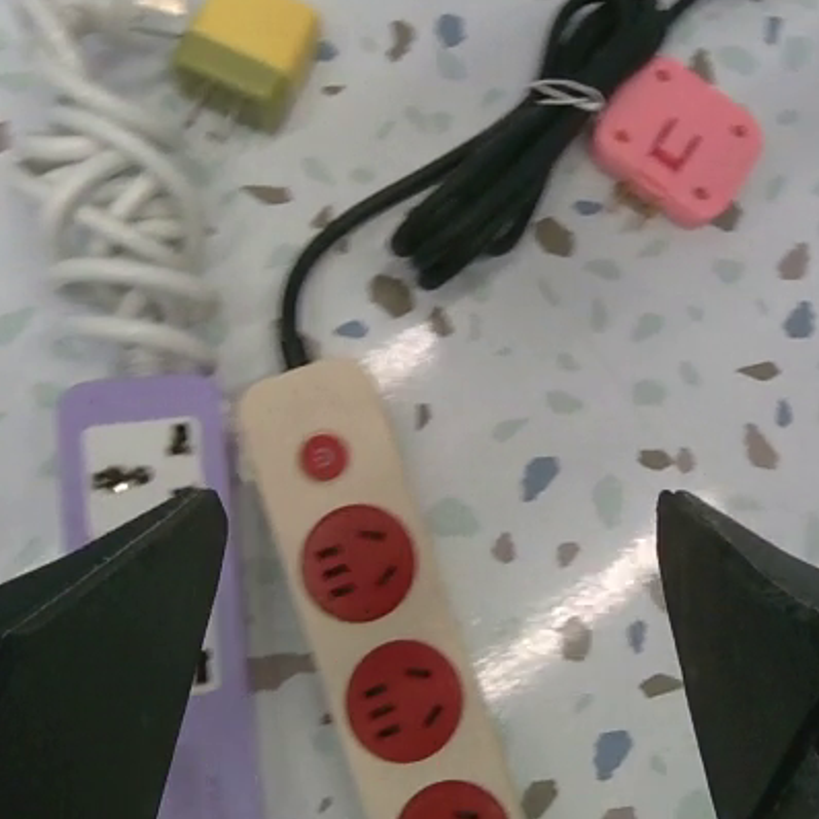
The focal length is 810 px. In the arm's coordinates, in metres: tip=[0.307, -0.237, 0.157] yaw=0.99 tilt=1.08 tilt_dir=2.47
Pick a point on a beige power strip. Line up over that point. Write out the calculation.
Beige power strip: pixel (367, 575)
Spot straight below the gripper: (392, 529)
Gap right in the picture ~ -0.007 m
Gap up in the picture ~ -0.014 m
Picture right, in the arm's axes = (cos(yaw), sin(yaw)) = (cos(0.99), sin(0.99)) = (0.549, 0.836)
Picture up, in the arm's axes = (-sin(yaw), cos(yaw)) = (-0.836, 0.549)
Move = gap right * picture right + gap up * picture up = -0.007 * (0.549, 0.836) + (-0.014) * (-0.836, 0.549) = (0.008, -0.014) m
Target = tip + move = (0.307, -0.237) + (0.008, -0.014) = (0.315, -0.251) m
Length of the move = sqrt(0.008**2 + (-0.014)**2) = 0.016 m
Lined up to begin with (within 0.02 m)? 0.016 < 0.02, so yes
